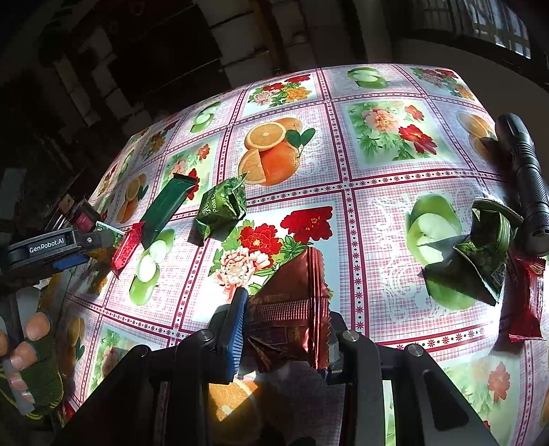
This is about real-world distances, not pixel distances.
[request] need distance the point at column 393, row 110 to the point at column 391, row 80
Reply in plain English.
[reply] distance from the point at column 393, row 110 to the point at column 391, row 80 is roughly 8.4cm
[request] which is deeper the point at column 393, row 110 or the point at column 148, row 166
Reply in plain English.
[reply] Looking at the point at column 393, row 110 and the point at column 148, row 166, the one further back is the point at column 148, row 166.
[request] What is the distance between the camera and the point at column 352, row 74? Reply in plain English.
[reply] In camera coordinates, the point at column 352, row 74 has a depth of 24.5cm.
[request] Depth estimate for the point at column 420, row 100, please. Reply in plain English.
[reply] The distance between the camera and the point at column 420, row 100 comes out to 18.3cm.
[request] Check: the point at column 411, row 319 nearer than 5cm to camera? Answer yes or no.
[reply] no
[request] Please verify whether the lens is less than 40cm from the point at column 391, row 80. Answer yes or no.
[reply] yes
